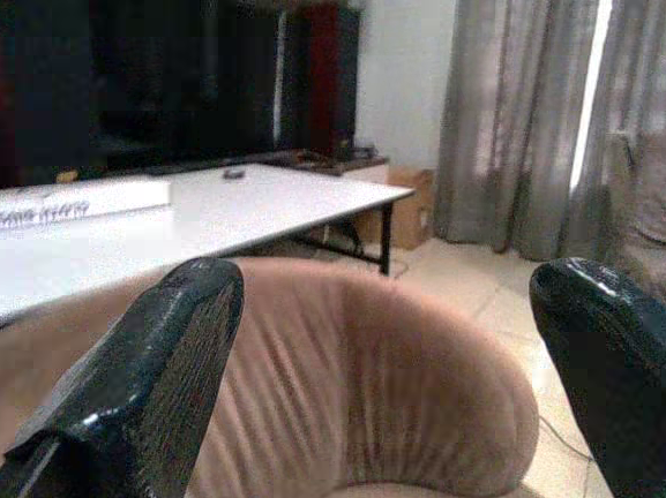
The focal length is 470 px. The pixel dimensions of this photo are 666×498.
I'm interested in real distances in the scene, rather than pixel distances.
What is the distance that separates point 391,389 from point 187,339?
0.723 metres

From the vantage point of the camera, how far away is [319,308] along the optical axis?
0.775m

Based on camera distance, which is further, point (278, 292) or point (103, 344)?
point (278, 292)

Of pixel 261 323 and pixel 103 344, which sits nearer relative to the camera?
pixel 103 344

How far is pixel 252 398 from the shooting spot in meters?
0.676

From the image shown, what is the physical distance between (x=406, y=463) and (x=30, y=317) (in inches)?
23.29

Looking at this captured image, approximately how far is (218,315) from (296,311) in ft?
2.228

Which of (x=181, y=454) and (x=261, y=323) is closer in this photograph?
(x=181, y=454)

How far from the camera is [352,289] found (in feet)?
2.667

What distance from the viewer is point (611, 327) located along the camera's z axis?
0.245ft

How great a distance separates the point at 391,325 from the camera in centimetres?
77.9

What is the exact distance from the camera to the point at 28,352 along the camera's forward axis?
1.896 ft

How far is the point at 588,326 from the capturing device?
8.0 cm

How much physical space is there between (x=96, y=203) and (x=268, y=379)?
2.057 ft

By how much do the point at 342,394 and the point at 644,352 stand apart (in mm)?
712

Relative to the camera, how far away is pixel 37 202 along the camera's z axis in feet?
3.210

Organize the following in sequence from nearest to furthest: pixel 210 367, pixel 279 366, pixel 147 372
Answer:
1. pixel 147 372
2. pixel 210 367
3. pixel 279 366

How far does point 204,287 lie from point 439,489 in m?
0.795

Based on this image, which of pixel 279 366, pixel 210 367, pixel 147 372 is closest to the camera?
pixel 147 372

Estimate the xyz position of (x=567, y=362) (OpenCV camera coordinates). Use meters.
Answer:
(0.045, 0.022, 0.089)

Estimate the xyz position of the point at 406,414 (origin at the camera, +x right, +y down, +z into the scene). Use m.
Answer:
(0.117, 0.263, 0.749)

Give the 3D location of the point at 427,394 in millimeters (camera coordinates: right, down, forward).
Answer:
(150, 231, 744)

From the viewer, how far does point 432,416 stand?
0.741 metres
